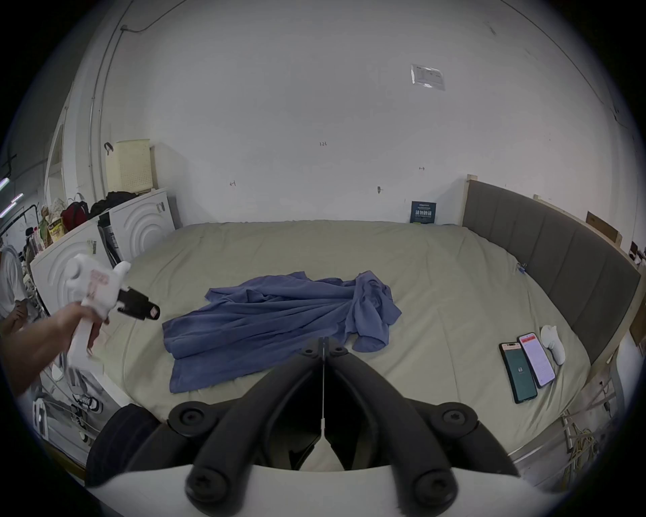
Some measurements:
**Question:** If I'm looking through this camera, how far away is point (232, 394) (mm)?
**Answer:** 266

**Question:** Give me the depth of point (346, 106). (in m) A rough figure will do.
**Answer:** 0.88

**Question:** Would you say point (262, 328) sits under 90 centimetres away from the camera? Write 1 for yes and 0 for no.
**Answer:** 1

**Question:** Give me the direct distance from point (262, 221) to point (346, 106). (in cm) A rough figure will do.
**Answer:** 93

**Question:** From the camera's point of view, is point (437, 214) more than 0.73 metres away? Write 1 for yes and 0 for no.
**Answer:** 1

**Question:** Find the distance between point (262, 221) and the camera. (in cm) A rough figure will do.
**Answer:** 128

